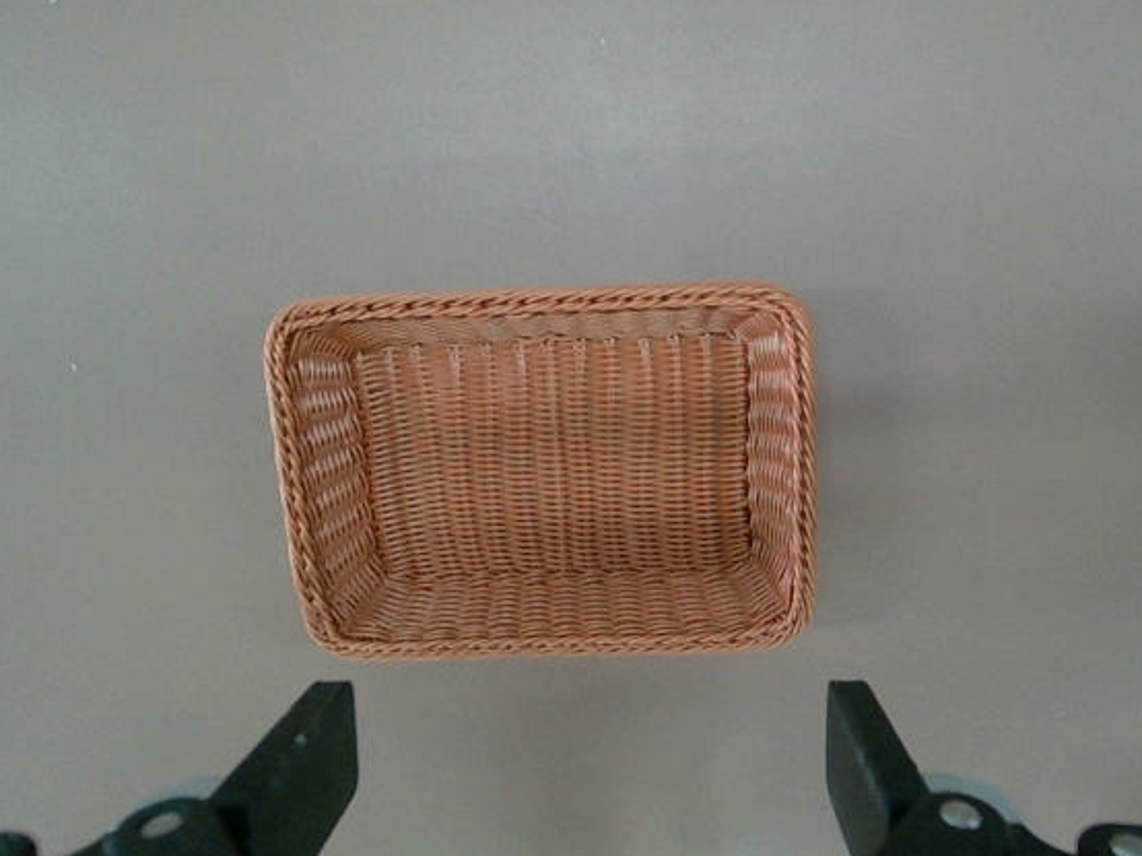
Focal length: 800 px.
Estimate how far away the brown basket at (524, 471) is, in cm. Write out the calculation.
Real size ≈ 33.6 cm
Edge pixels: (282, 479), (813, 465)
Size in pixels = √((813 − 282)² + (479 − 465)²) = 531 px
Depth = focal length × real size ÷ size in pixels = 800 × 33.6 ÷ 531 = 50.6 cm
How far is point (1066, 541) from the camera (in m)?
0.572
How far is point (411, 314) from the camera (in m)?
0.483
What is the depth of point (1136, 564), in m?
0.574
